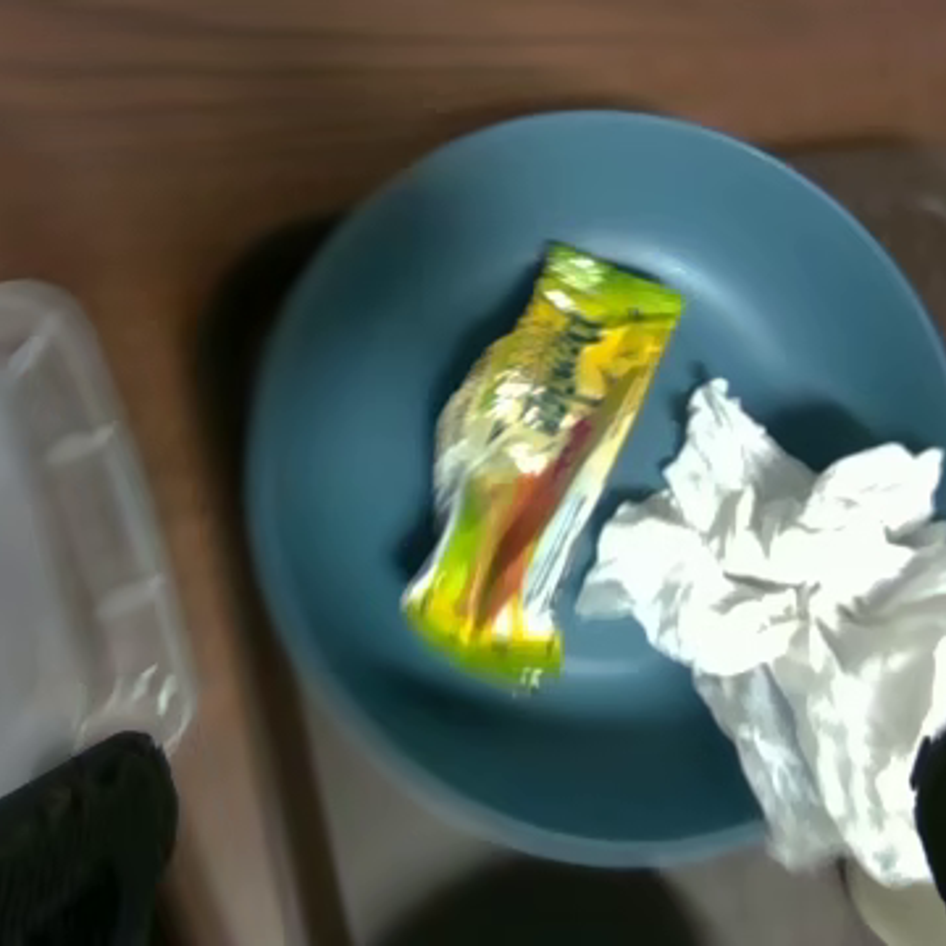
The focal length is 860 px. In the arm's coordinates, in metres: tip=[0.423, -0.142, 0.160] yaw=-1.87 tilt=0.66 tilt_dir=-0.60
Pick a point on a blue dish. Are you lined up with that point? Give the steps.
Blue dish: at (582, 771)
Where the gripper would land if it went straight down: (417, 686)
Error right in the image ≈ 0.050 m
Error up in the image ≈ -0.026 m
Image right, in the arm's axes = (cos(yaw), sin(yaw)) = (cos(-1.87), sin(-1.87)) = (-0.295, -0.956)
Image up, in the arm's axes = (-sin(yaw), cos(yaw)) = (0.956, -0.295)
Move = error right × image right + error up × image up = 0.050 × (-0.295, -0.956) + (-0.026) × (0.956, -0.295) = (-0.040, -0.040) m
New position = tip + move = (0.423, -0.142) + (-0.040, -0.040) = (0.383, -0.182) m
Length of the move = √((-0.040)² + (-0.040)²) = 0.057 m
Lined up (within 0.02 m)? 0.057 ≥ 0.02, so no
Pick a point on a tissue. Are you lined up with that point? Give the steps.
Tissue: at (787, 576)
Where the gripper would land if it went straight down: (417, 686)
Error right in the image ≈ 0.100 m
Error up in the image ≈ 0.031 m
Image right, in the arm's axes = (cos(yaw), sin(yaw)) = (cos(-1.87), sin(-1.87)) = (-0.295, -0.956)
Image up, in the arm's axes = (-sin(yaw), cos(yaw)) = (0.956, -0.295)
Move = error right × image right + error up × image up = 0.100 × (-0.295, -0.956) + 0.031 × (0.956, -0.295) = (0.000, -0.105) m
New position = tip + move = (0.423, -0.142) + (0.000, -0.105) = (0.423, -0.247) m
Length of the move = √(0.000² + (-0.105)²) = 0.105 m
Lined up (within 0.02 m)? 0.105 ≥ 0.02, so no
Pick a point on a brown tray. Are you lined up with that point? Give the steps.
Brown tray: at (379, 865)
Where the gripper would land if it went straight down: (417, 686)
Error right in the image ≈ -0.008 m
Error up in the image ≈ -0.053 m
Image right, in the arm's axes = (cos(yaw), sin(yaw)) = (cos(-1.87), sin(-1.87)) = (-0.295, -0.956)
Image up, in the arm's axes = (-sin(yaw), cos(yaw)) = (0.956, -0.295)
Move = error right × image right + error up × image up = -0.008 × (-0.295, -0.956) + (-0.053) × (0.956, -0.295) = (-0.048, 0.023) m
New position = tip + move = (0.423, -0.142) + (-0.048, 0.023) = (0.375, -0.119) m
Length of the move = √((-0.048)² + 0.023²) = 0.053 m
Lined up (within 0.02 m)? 0.053 ≥ 0.02, so no
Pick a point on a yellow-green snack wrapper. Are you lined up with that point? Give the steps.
Yellow-green snack wrapper: at (542, 408)
Where the gripper would land if it went straight down: (417, 686)
Error right in the image ≈ 0.035 m
Error up in the image ≈ 0.081 m
Image right, in the arm's axes = (cos(yaw), sin(yaw)) = (cos(-1.87), sin(-1.87)) = (-0.295, -0.956)
Image up, in the arm's axes = (-sin(yaw), cos(yaw)) = (0.956, -0.295)
Move = error right × image right + error up × image up = 0.035 × (-0.295, -0.956) + 0.081 × (0.956, -0.295) = (0.067, -0.057) m
New position = tip + move = (0.423, -0.142) + (0.067, -0.057) = (0.490, -0.199) m
Length of the move = √(0.067² + (-0.057)²) = 0.088 m
Lined up (within 0.02 m)? 0.088 ≥ 0.02, so no
